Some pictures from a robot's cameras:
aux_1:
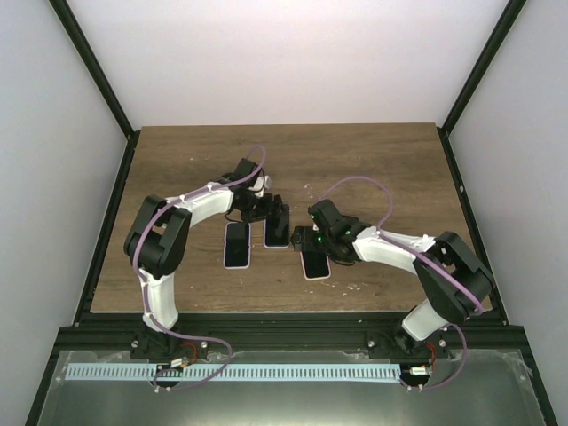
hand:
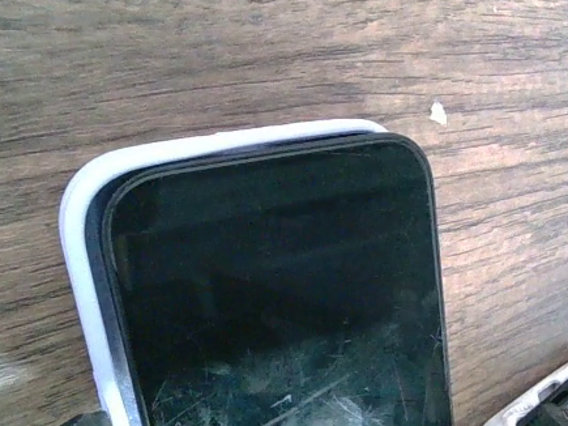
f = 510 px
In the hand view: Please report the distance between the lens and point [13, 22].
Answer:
9.4 cm
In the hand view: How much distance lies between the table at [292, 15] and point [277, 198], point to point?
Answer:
4.4 cm
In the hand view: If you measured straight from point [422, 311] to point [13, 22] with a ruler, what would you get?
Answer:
10.2 cm
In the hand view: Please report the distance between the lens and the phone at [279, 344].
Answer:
10.4 cm
